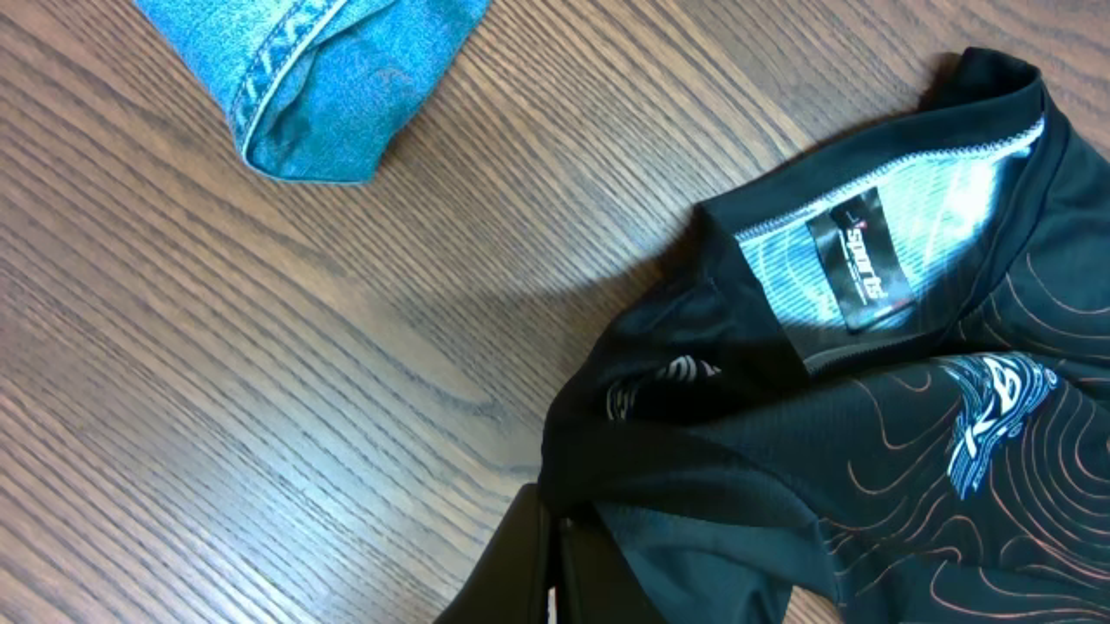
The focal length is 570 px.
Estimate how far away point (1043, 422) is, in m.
0.236
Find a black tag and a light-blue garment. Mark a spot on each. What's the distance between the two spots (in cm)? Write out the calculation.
Black tag: at (850, 231), depth ≈ 22.3 cm
Light-blue garment: at (318, 70), depth ≈ 19.0 cm
Gap in the image plane ≈ 20.4 cm
Depth gap = 22.3 − 19.0 = 3.3 cm
Total distance = √(gap in the image plane² + depth gap²) = √(20.4² + 3.3²) = 20.7 cm
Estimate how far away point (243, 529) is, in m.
0.229
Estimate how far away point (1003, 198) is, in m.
0.224
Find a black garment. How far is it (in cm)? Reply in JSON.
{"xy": [857, 458], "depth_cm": 23.0}
